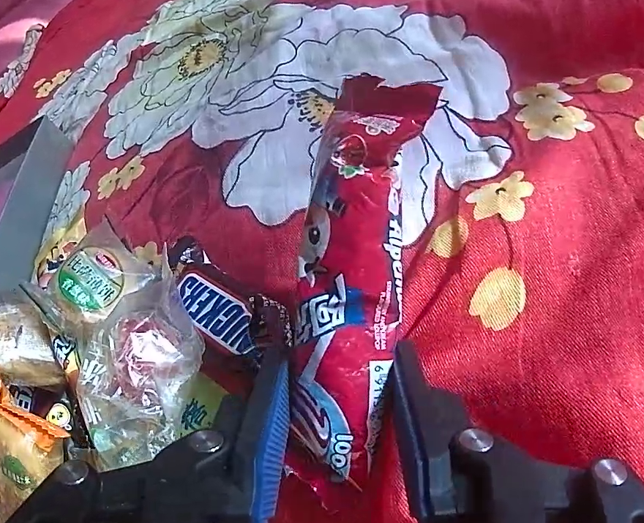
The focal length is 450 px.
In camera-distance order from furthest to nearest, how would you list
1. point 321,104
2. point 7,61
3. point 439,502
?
point 7,61, point 321,104, point 439,502

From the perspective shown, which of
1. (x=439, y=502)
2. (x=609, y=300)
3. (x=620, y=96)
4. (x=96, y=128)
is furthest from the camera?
(x=96, y=128)

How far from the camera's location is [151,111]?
0.872 ft

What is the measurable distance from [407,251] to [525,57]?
0.354ft

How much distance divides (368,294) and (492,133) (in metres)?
0.099

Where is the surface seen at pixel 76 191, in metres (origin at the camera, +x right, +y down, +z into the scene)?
(-0.161, -0.044, 0.260)

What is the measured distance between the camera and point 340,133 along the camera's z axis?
0.361 feet

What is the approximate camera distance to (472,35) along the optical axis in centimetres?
17.5

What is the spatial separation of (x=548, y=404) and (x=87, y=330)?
15.0 cm

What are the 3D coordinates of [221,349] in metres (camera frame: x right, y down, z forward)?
(-0.033, 0.029, 0.143)

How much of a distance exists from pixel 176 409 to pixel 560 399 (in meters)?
0.105

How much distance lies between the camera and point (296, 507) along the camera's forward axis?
0.108 m

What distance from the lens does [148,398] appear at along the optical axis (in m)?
0.118

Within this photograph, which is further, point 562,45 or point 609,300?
point 562,45

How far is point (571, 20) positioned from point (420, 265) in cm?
13.5

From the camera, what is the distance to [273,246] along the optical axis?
16.9 cm

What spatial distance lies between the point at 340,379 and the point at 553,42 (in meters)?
0.168

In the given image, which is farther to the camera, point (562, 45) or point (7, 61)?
point (7, 61)

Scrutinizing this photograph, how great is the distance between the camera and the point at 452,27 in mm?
178

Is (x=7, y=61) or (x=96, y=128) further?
(x=7, y=61)

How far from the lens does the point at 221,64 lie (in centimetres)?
25.6

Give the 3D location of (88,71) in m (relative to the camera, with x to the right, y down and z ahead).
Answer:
(-0.239, -0.188, 0.382)

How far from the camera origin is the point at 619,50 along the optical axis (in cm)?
15.1
